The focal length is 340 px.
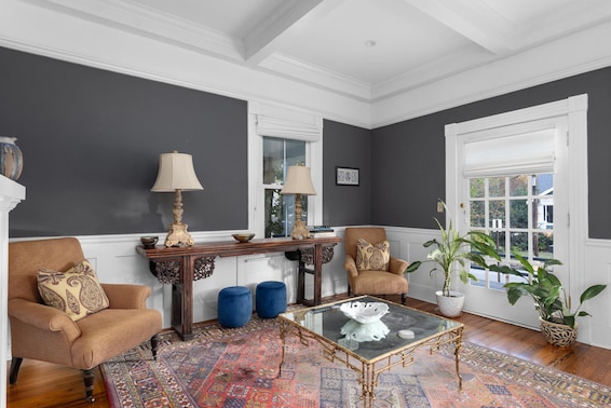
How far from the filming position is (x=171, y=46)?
10.9ft

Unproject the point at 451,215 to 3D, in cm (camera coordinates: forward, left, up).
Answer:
(392, -170, -13)

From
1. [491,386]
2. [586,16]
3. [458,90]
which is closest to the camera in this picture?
[491,386]

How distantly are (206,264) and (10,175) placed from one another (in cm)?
157

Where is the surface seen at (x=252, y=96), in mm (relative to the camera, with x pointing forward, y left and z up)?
(3820, 587, 1187)

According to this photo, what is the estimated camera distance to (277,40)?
3146mm

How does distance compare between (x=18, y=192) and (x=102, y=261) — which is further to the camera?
(x=102, y=261)

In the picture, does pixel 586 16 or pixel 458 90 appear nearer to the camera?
pixel 586 16

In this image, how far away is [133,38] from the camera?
313 centimetres

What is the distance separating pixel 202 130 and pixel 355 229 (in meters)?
2.17

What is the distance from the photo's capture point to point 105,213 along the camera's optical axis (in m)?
3.01

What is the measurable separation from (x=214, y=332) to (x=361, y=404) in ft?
5.32

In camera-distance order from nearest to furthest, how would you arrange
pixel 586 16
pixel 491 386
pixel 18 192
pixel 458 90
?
pixel 18 192 → pixel 491 386 → pixel 586 16 → pixel 458 90

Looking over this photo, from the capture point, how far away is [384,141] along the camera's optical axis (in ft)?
15.7

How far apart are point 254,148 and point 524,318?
328 centimetres

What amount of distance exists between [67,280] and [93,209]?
82 centimetres

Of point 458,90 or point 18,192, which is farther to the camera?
point 458,90

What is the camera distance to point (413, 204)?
4.37 meters

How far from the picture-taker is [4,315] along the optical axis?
5.27ft

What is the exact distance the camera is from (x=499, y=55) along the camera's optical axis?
336 centimetres

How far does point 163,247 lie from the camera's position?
2.98 meters

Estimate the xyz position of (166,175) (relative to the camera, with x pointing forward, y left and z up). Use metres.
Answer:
(2.97, 1.18, 0.24)

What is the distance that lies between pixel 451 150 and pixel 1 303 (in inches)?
158
